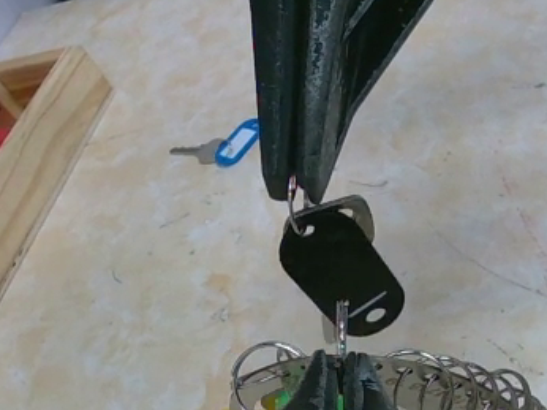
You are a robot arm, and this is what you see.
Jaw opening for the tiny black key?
21 millimeters
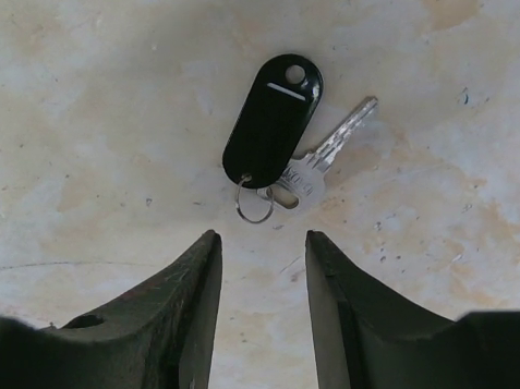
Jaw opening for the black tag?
21 millimeters
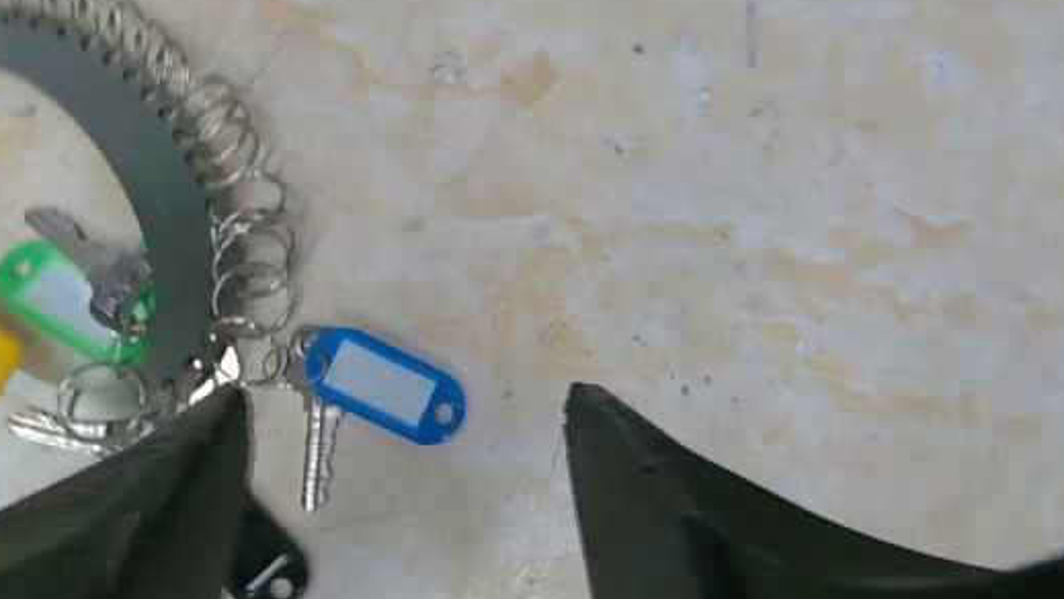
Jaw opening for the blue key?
22 millimeters
